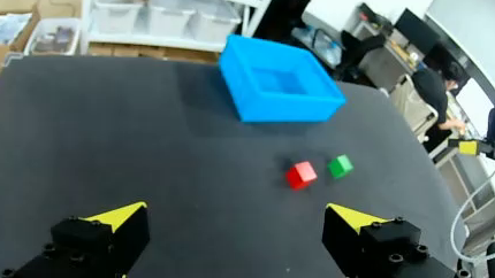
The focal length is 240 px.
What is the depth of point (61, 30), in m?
1.169
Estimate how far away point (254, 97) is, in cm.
37.1
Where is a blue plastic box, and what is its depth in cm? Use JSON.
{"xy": [278, 83], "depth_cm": 54.0}
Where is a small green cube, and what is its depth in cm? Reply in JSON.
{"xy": [339, 167], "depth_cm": 40.3}
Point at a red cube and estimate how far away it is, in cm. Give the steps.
Location: (301, 175)
Opposite edges: (288, 183), (312, 167)
Size in pixels = sqrt((312 - 288)**2 + (183 - 167)**2) = 29 px
True size ~ 4.4 cm
Depth = focal length * true size / size in pixels = 240 * 4.4 / 29 = 36.4 cm
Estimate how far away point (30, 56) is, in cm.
29.5
